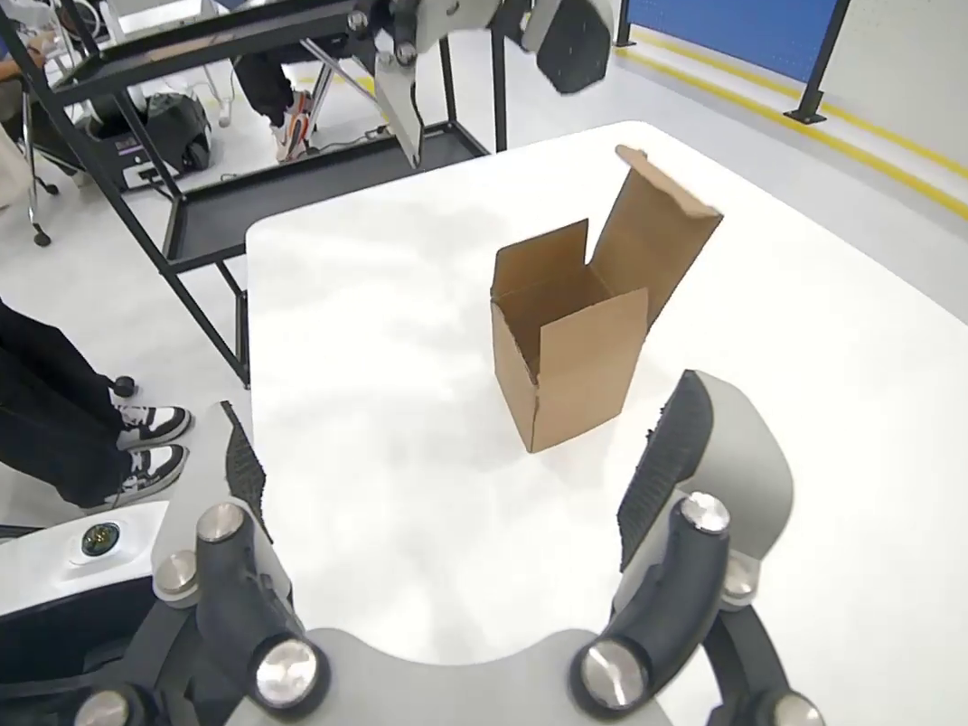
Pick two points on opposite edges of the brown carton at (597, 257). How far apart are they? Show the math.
Real size ≈ 18.6 cm
Opposite edges: (514, 418), (647, 161)
Apparent size = √((647 - 514)² + (418 - 161)²) = 289 px
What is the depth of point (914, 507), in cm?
25.7
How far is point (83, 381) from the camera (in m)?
0.87
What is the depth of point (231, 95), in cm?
262.7
